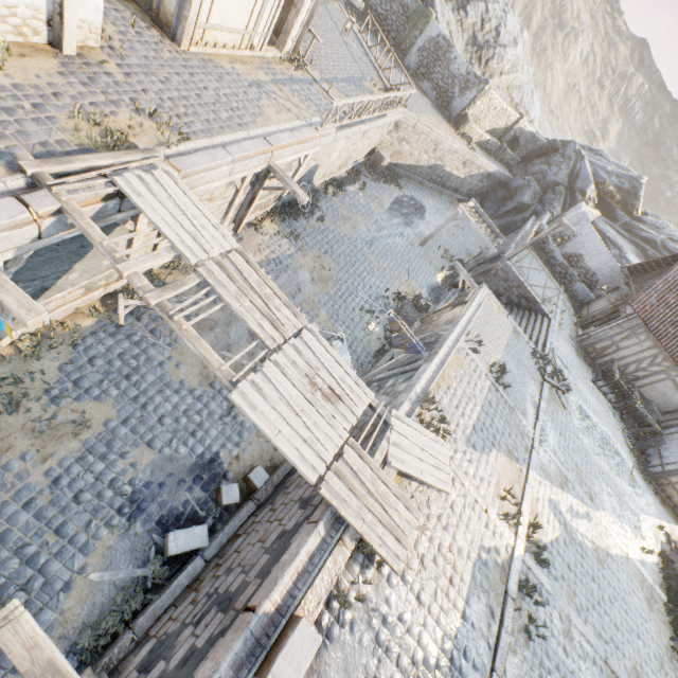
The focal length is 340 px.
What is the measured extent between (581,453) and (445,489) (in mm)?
8344

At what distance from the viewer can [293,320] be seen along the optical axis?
6.89 m

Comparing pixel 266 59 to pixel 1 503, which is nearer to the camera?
pixel 1 503

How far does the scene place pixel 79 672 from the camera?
18.0ft

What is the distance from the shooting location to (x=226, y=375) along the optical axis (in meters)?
5.59

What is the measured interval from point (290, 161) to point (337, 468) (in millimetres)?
10195

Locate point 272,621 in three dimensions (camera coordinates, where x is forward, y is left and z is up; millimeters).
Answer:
(4520, 883, -3764)

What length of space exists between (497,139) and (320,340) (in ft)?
102

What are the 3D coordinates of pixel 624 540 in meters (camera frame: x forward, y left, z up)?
(11.32, -9.53, -6.74)

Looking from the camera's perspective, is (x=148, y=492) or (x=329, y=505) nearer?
(x=329, y=505)

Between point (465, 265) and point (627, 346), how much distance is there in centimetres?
932

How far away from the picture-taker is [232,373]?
5.67 meters

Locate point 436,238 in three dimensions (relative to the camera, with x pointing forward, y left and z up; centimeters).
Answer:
(2230, -645, 658)

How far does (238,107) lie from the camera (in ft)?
32.0

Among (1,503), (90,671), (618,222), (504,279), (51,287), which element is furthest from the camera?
(618,222)

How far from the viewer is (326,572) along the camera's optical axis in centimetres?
509

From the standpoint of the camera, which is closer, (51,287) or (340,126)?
(51,287)

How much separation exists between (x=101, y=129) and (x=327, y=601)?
926 cm

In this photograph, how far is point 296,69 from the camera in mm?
13117

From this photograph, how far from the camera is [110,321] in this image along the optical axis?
26.9ft

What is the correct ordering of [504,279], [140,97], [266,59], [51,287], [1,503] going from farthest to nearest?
[504,279] > [266,59] > [140,97] > [51,287] > [1,503]

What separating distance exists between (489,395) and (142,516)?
960cm

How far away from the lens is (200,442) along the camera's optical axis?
8.16 meters
